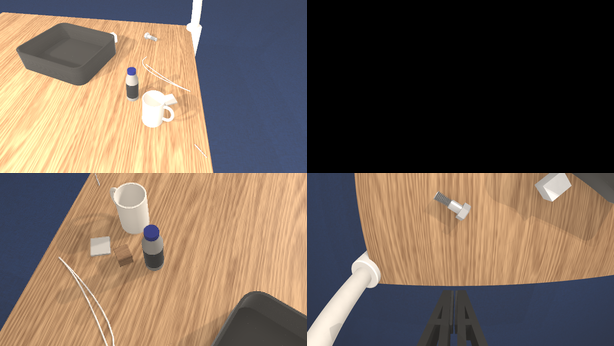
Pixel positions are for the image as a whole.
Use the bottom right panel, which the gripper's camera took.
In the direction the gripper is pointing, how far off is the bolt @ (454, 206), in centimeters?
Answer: I'd say 23.9 centimeters.
